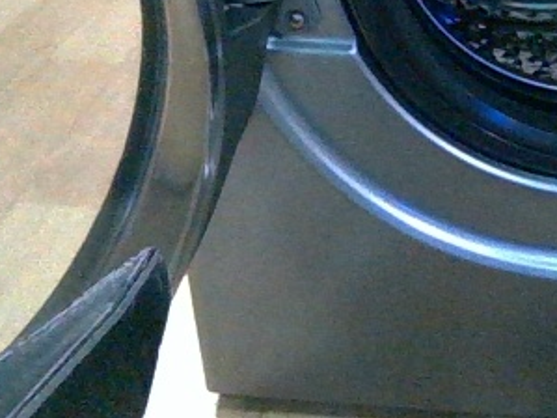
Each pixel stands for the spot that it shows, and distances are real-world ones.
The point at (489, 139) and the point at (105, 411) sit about 44.3 cm from each other.
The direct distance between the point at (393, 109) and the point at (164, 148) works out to 17.7 cm.
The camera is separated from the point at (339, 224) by 54.3 cm.
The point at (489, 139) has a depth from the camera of 49.5 cm.
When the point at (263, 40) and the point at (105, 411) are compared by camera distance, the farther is the point at (263, 40).
